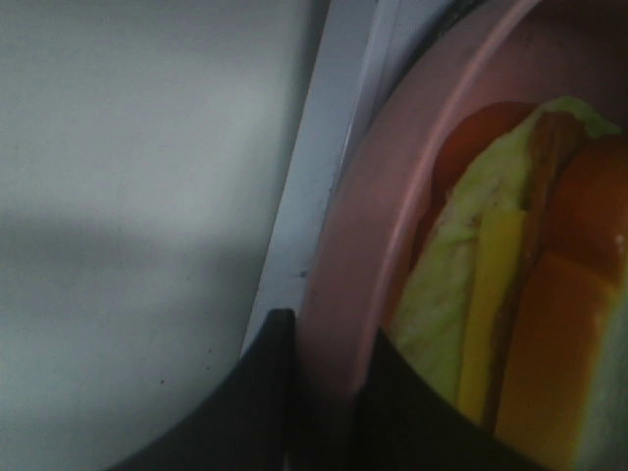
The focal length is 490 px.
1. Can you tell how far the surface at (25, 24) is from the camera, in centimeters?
Approx. 13.7 cm
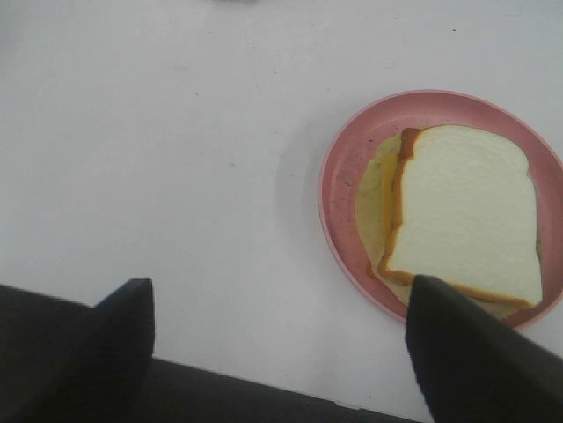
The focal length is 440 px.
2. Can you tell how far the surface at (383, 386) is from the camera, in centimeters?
Approx. 31.9 cm
